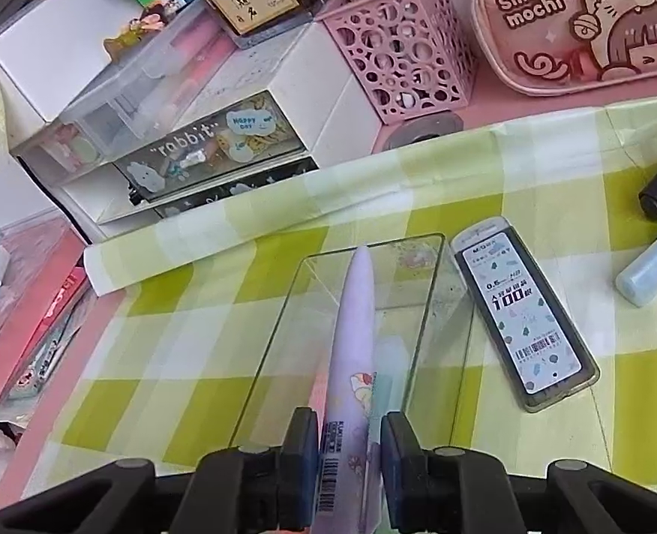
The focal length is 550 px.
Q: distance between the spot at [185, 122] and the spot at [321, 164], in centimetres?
9.0 centimetres

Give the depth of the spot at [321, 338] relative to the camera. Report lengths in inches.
11.2 inches

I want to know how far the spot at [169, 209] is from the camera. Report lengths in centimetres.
40.1 centimetres

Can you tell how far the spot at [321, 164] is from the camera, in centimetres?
33.1 centimetres

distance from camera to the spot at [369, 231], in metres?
0.327 metres

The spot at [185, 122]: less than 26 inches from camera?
yes

